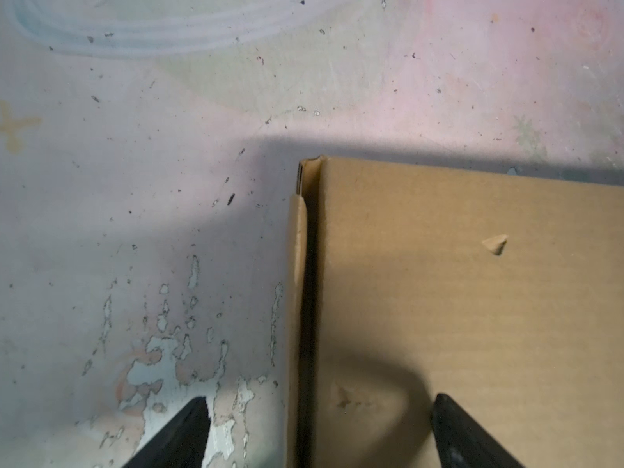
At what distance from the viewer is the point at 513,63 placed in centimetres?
19.2

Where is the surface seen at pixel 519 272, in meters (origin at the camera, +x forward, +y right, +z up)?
(0.111, 0.090, -0.016)

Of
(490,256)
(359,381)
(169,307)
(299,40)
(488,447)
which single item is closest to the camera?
(488,447)

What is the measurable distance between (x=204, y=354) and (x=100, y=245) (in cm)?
7.2

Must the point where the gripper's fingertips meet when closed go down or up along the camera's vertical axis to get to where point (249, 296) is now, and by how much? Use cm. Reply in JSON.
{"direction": "up", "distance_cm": 2.4}

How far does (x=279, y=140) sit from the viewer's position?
0.154m

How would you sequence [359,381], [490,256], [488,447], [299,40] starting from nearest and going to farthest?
1. [488,447]
2. [359,381]
3. [490,256]
4. [299,40]

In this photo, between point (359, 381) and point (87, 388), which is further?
point (87, 388)

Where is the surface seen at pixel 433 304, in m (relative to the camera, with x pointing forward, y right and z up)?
(0.101, 0.048, -0.026)

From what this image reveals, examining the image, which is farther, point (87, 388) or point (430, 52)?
point (430, 52)

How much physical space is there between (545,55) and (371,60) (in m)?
0.141

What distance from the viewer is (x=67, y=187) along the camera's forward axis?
0.133m

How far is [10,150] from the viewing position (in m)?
0.131

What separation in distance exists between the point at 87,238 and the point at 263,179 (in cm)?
9.0

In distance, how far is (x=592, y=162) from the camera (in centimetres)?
19.6

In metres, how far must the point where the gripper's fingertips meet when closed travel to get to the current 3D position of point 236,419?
0.067

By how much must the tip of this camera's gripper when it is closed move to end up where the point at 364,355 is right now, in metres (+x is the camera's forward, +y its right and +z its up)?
(-0.001, 0.016, 0.015)

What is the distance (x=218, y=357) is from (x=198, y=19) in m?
0.174

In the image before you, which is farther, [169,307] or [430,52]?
[430,52]

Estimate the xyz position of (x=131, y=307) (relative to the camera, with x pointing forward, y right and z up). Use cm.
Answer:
(13.1, -9.0, -3.5)

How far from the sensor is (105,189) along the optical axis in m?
0.136

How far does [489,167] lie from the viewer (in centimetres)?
17.8

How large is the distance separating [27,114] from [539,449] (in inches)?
10.53

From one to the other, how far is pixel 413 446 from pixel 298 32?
0.664ft

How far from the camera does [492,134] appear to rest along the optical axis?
182mm

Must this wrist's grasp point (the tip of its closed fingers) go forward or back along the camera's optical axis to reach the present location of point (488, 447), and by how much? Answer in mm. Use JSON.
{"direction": "back", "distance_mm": 29}

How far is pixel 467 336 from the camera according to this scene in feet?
0.329
